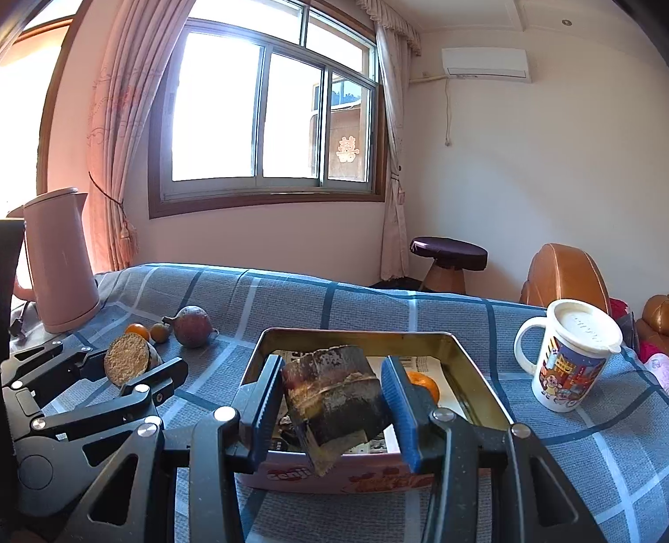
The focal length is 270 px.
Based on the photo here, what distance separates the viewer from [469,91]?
180.7 cm

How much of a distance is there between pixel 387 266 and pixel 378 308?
2128 mm

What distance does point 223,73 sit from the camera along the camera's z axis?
1.085 metres

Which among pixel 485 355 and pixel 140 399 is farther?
pixel 485 355

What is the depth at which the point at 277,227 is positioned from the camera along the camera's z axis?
1533 millimetres

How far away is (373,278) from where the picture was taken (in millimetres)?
2436

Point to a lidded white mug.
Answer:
(571, 354)

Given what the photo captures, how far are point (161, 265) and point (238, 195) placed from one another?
0.977 m

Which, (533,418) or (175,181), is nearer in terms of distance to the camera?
(533,418)

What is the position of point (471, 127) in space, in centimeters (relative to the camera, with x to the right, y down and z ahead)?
(119.2, -129.1, 191.6)

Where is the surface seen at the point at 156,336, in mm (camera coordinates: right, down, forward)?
(-228, 78, 285)

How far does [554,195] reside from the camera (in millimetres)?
1595

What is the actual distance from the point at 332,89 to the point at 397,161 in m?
0.843

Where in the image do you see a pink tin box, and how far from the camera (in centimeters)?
(355, 334), 26.8 centimeters

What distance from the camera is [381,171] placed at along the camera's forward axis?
86.31 inches

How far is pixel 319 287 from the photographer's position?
350 mm

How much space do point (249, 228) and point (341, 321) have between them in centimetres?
120.6

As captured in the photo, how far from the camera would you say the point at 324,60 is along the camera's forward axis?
1.487 metres

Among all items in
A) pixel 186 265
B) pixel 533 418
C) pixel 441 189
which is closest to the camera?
pixel 533 418
